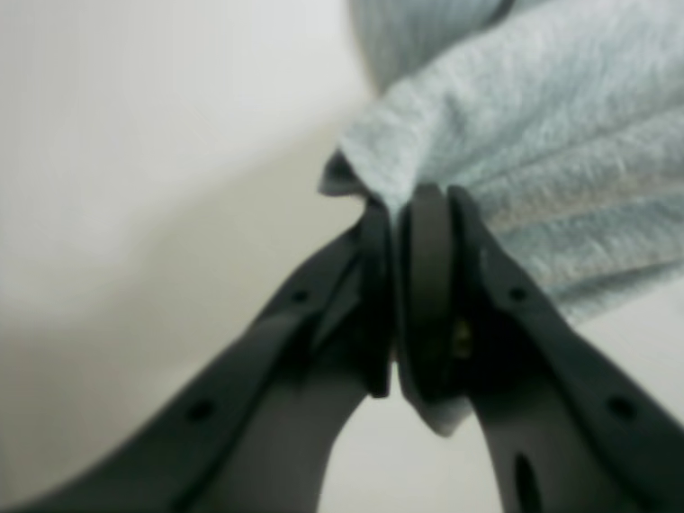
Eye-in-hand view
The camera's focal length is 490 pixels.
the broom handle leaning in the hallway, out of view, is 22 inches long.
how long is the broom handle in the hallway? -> the broom handle is 22 inches long.
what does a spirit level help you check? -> it helps you check whether a surface is perfectly horizontal or vertical.
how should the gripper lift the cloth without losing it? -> keep a firm pinch and lift slowly
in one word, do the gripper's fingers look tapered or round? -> tapered
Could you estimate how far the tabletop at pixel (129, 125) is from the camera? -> approximately 29.5 centimeters
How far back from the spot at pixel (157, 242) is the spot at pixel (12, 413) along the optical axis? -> approximately 5.3 centimeters
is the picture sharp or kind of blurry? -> pretty soft and blurry
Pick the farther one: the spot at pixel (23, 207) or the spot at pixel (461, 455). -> the spot at pixel (23, 207)
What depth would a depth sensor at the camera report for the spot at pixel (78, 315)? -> approximately 31.4 centimeters
